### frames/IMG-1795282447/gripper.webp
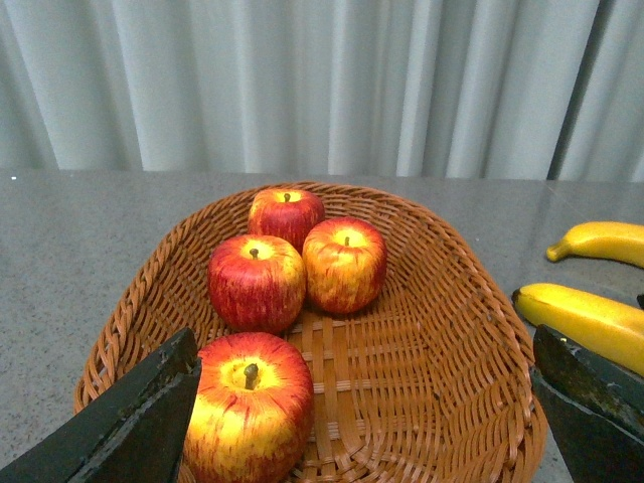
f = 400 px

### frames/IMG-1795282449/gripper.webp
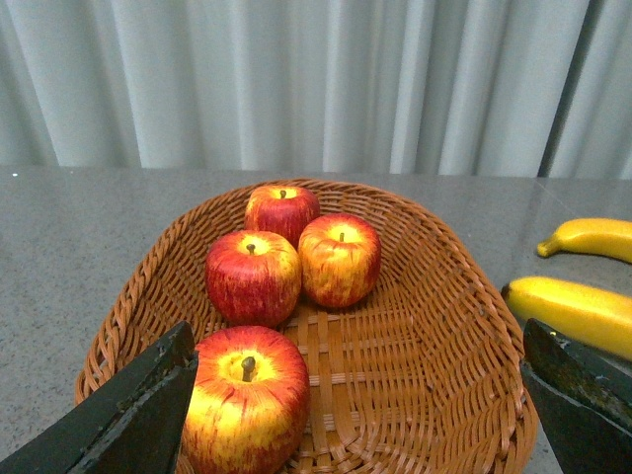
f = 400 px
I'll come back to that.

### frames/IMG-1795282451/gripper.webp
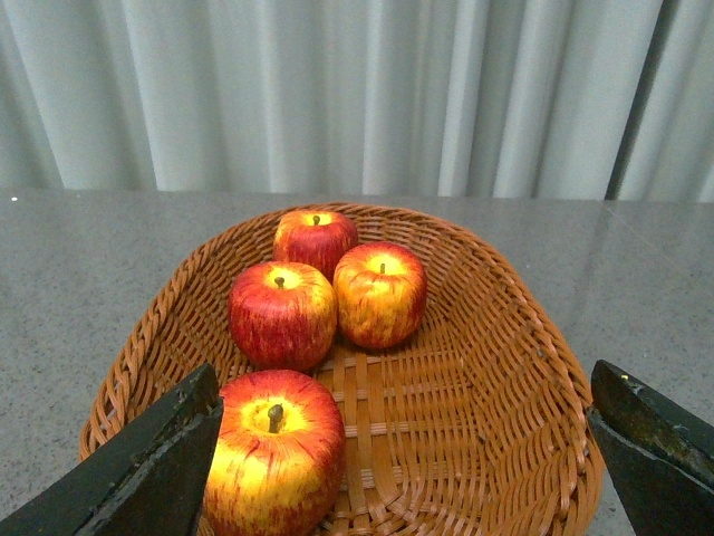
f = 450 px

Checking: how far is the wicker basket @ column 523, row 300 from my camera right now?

27.9 centimetres

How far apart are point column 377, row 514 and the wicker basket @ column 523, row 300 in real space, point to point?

15.1 centimetres

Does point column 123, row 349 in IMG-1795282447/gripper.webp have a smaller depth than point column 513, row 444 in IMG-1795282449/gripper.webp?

no

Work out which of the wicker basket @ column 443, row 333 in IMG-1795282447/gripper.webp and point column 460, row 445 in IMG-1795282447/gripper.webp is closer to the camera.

point column 460, row 445 in IMG-1795282447/gripper.webp

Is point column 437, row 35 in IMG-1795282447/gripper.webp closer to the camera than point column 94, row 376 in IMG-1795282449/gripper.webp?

no

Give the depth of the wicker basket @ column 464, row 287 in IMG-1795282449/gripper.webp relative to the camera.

27.1 centimetres

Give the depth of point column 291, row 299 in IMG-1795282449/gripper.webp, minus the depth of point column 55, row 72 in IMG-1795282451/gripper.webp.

-27.7 centimetres

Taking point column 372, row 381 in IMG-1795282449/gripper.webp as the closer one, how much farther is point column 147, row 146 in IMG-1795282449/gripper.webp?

36.6 centimetres

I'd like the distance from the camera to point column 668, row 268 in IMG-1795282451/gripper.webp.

46.0 centimetres

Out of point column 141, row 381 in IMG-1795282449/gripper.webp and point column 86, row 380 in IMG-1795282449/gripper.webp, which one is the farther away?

point column 86, row 380 in IMG-1795282449/gripper.webp

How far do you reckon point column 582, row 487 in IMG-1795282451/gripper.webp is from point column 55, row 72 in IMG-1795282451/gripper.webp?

70.0 centimetres

